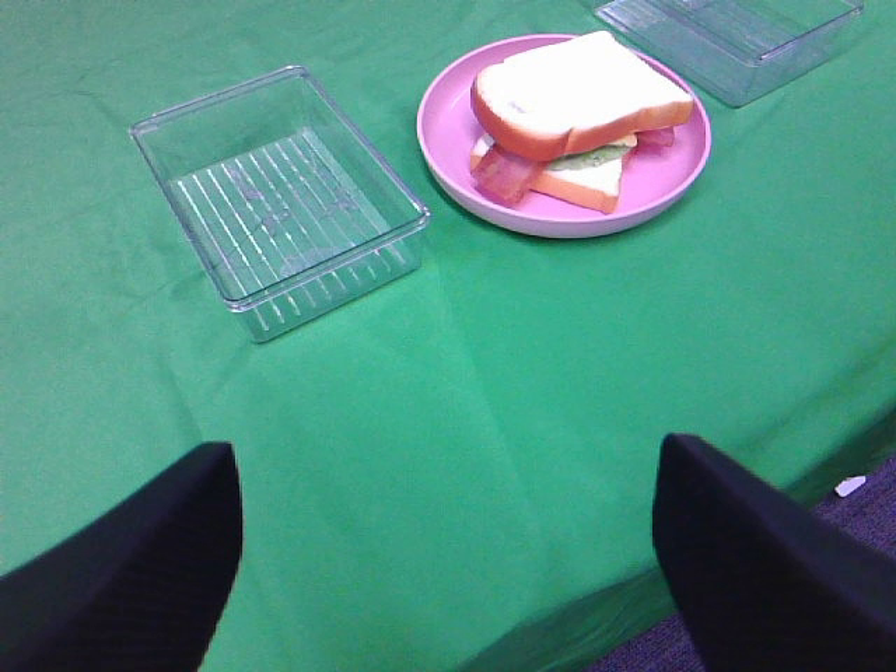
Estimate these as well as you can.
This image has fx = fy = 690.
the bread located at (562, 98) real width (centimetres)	13.2
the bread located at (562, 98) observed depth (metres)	0.477
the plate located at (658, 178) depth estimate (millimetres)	494
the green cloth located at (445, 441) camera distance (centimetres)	38.4
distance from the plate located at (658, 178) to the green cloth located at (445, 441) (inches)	9.9
